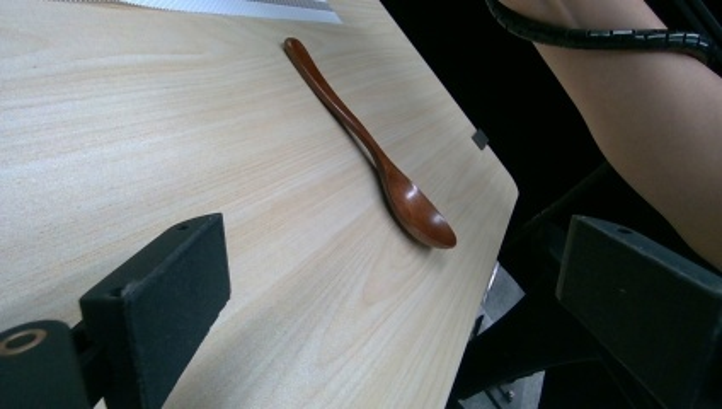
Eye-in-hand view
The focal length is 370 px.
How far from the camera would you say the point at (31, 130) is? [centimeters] 12.5
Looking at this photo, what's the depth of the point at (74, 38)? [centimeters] 15.3
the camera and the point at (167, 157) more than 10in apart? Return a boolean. False
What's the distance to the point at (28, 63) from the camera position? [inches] 5.3
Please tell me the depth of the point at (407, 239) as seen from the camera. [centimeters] 24.4
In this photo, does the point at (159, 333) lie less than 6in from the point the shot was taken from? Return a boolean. True
